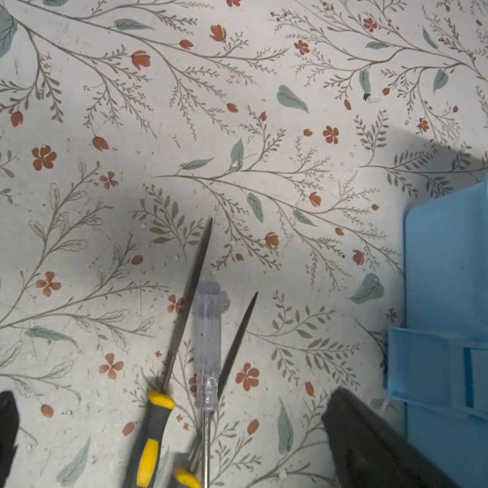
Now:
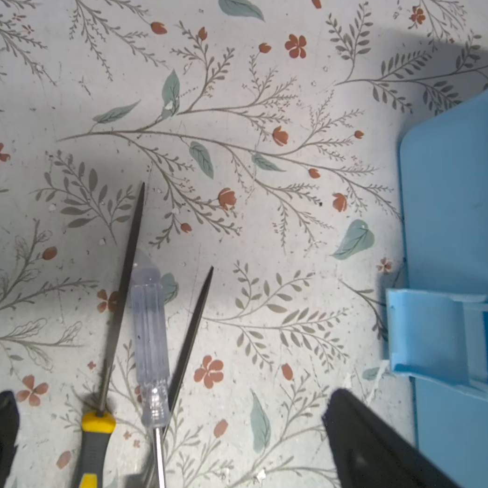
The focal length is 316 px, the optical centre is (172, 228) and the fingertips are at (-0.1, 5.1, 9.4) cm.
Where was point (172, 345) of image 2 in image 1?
[223, 349]
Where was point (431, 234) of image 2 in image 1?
[426, 290]
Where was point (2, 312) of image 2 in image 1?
[97, 299]
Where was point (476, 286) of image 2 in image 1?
[459, 329]
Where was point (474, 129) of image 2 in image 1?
[460, 211]
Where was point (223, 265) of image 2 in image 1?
[266, 292]
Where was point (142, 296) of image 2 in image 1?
[206, 304]
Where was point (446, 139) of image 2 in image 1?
[439, 216]
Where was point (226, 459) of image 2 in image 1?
[255, 455]
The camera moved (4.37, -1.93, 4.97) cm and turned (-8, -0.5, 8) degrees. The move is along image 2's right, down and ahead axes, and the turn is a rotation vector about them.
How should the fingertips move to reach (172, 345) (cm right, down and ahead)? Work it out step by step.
Same point in image 1: (223, 349)
Lens distortion: small
Corrected for the turn = (223, 349) rotated by (8, 0.5, -8) degrees = (236, 293)
Shift in x = 236 - 172 = 64 px
Pixels from centre = 236 - 172 = 64 px
Depth = (focal length * move right - pixels from centre * move ahead) / shift = (316 * 4.37 - 64 * 4.97) / 64 = (1380.92 - 318.08) / 64 = 1062.84 / 64 = 16.6 cm
Right of the camera: about 0.0 cm
Down from the camera: about 5.8 cm
Offset = (right, down, depth) - fingertips = (0.0, 5.8, 16.6) - (-0.1, 5.1, 9.4) = (0.1, 0.7, 7.2) cm
Would the fingertips close on that exact spot? no
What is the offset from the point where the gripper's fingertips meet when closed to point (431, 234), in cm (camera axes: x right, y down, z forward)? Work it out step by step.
Same point in image 1: (426, 290)
Lens distortion: small, but non-square pixels can throw off triangulation
Depth by eye: about 18.8 cm
Right of the camera = (x - centre x) * depth / focal length = (431 - 172) * 18.8 / 316 = 15.4 cm
Down from the camera = (y - centre y) * depth / focal length = (234 - 228) * 18.8 / 316 = 0.4 cm
Offset = (right, down, depth) - fingertips = (15.4, 0.4, 18.8) - (-0.1, 5.1, 9.4) = (15.5, -4.7, 9.4) cm
Would the fingertips close on that exact spot? no
